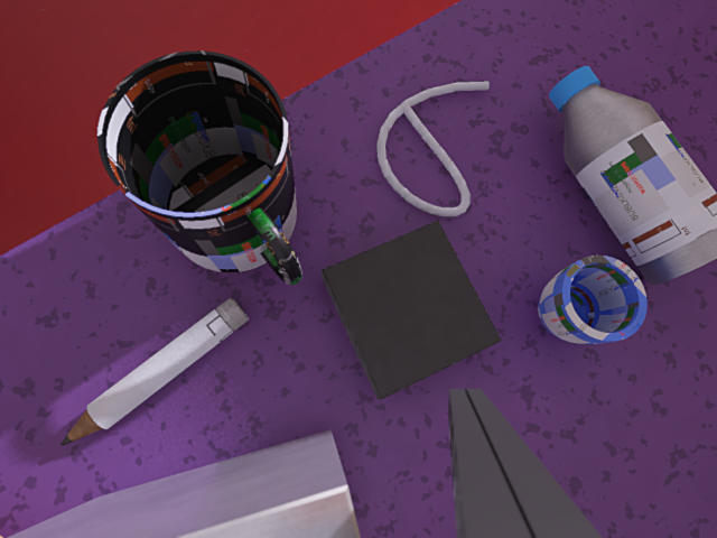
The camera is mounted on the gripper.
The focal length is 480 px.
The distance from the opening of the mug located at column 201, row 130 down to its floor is 3.9 inches.
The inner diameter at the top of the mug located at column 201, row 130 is 3.2 inches.
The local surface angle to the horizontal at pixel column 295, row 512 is 1°.
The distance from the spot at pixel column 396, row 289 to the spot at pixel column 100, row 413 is 7.1 inches.
